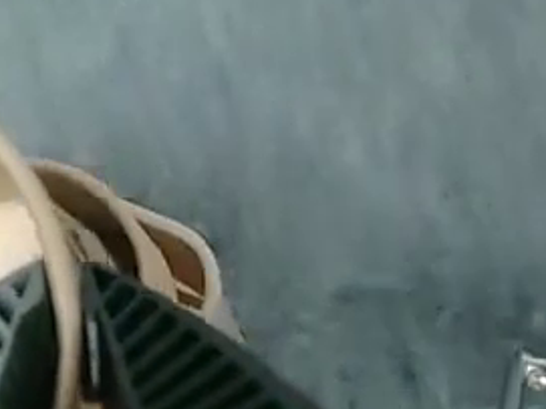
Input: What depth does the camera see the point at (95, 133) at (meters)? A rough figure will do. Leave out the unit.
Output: 0.43
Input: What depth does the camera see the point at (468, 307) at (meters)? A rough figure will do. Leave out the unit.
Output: 0.35
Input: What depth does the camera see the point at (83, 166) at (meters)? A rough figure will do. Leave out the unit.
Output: 0.43
